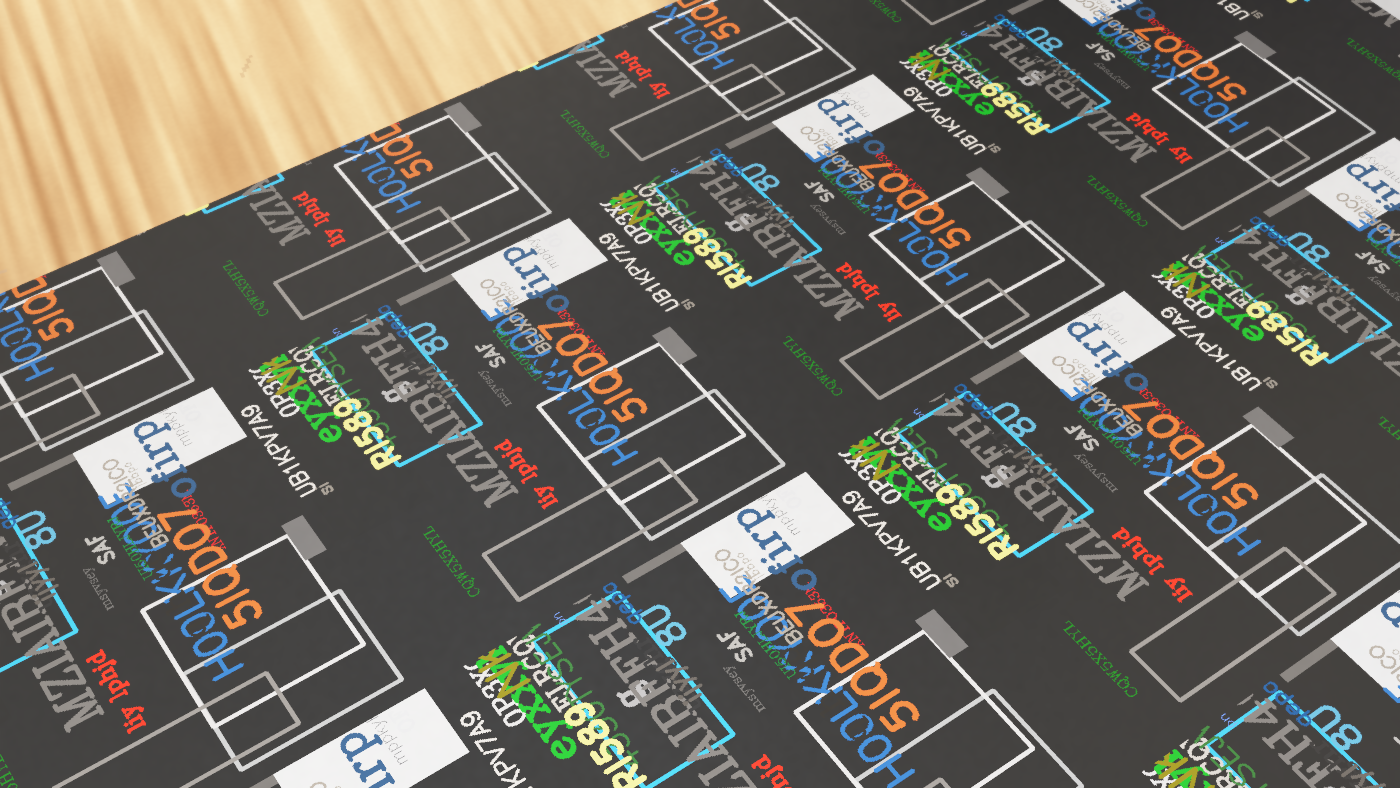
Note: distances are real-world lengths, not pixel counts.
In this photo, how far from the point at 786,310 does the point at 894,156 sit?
3.5cm

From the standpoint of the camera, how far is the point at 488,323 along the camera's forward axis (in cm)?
24.9

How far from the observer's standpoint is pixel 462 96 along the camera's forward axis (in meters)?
0.278

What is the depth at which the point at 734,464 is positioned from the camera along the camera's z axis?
0.769ft

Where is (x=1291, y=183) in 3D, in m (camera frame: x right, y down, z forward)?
(0.085, -0.030, 0.269)

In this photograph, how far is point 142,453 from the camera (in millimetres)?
234

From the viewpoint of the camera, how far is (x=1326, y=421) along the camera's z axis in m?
0.240

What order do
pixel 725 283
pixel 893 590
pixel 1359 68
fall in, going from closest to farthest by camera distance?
pixel 893 590 → pixel 725 283 → pixel 1359 68

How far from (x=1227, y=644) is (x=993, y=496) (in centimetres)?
3.3

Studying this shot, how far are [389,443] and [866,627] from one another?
0.212 feet

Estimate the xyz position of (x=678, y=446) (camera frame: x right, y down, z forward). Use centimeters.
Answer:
(-0.3, 0.7, 23.6)

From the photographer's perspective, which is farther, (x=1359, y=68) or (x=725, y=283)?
(x=1359, y=68)

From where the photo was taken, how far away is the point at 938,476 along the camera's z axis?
234 millimetres

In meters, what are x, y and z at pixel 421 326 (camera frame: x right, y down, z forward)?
(-0.037, -0.009, 0.249)

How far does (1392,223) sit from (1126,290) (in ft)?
0.138

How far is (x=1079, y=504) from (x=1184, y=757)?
3.6cm

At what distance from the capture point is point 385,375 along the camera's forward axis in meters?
0.243

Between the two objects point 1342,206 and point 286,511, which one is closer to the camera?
point 286,511

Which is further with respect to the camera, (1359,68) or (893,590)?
(1359,68)

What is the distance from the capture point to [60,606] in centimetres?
21.9

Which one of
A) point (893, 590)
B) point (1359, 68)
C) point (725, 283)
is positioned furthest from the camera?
point (1359, 68)

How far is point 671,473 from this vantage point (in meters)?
0.233

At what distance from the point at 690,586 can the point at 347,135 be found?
110 millimetres
